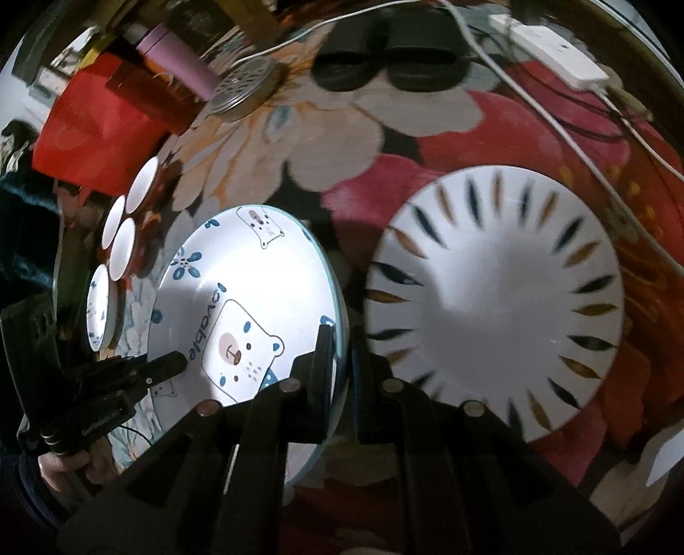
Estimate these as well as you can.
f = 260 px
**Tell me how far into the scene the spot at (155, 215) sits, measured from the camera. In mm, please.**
381

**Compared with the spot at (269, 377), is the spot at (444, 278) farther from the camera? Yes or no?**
Yes

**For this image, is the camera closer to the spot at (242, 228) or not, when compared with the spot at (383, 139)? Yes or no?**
Yes

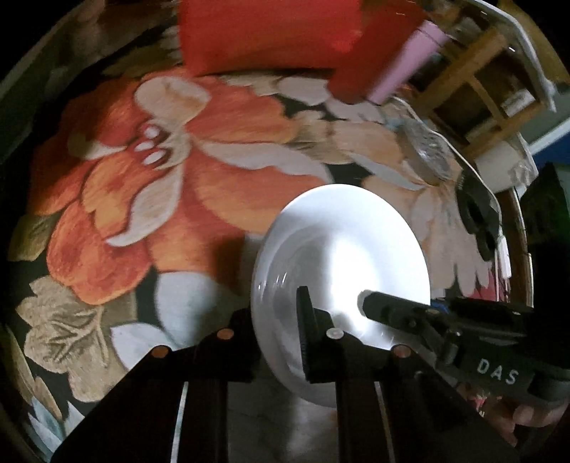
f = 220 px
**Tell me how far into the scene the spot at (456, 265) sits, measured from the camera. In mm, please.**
303

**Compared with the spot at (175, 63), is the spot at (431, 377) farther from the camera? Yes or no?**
No

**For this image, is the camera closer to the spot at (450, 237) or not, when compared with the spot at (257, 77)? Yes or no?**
No

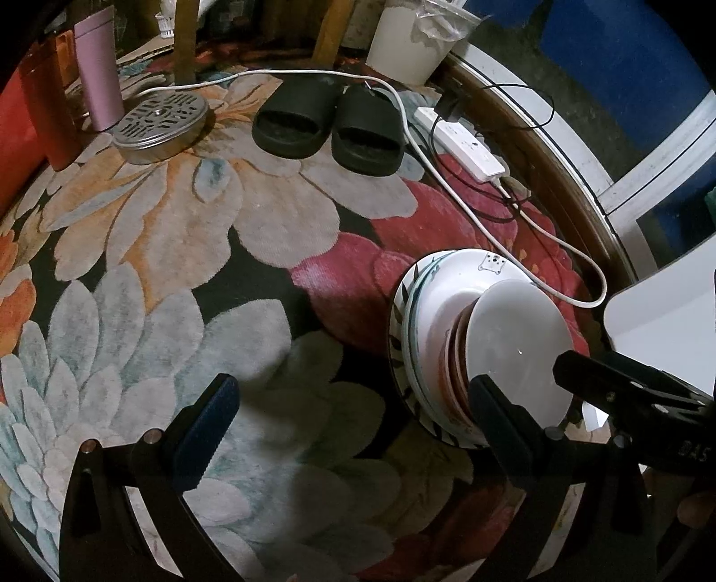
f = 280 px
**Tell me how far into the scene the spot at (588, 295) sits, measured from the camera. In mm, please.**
410

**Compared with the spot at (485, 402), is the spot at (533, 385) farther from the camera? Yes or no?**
Yes

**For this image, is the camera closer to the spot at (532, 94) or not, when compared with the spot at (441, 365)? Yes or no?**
No

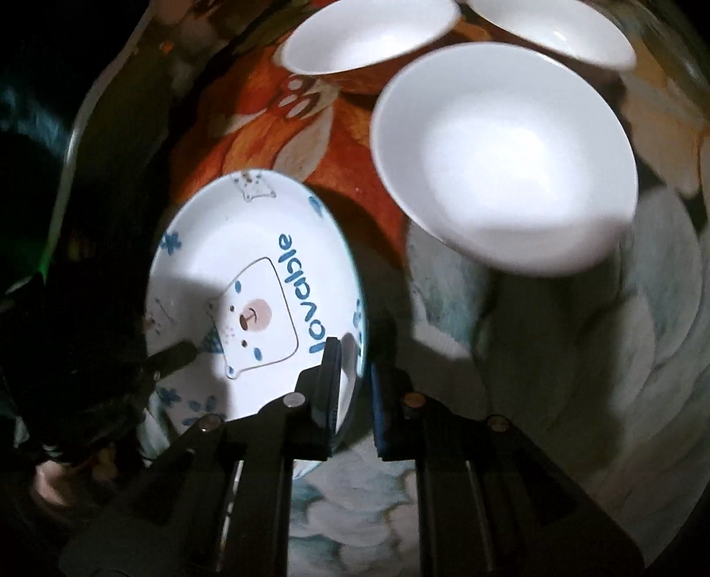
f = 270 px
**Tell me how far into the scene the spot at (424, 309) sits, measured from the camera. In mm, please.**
129

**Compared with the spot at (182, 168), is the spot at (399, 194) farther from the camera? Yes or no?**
No

